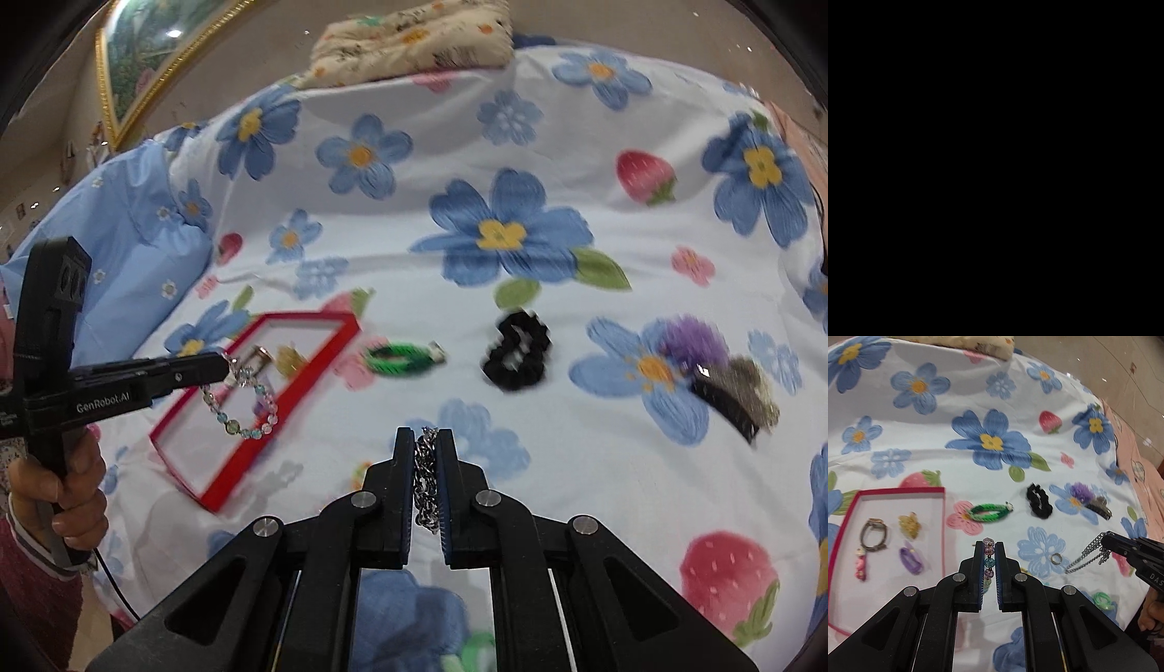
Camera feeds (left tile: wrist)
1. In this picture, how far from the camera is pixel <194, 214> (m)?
Approximately 0.673 metres.
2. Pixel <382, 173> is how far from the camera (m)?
0.504 metres or so.
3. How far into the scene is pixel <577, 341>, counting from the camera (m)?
The camera is 0.293 metres from pixel <577, 341>.
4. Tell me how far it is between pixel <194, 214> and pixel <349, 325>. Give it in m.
About 0.727 metres, straight-line.
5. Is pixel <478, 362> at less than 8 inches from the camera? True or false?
false
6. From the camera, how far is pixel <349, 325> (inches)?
15.2 inches from the camera.
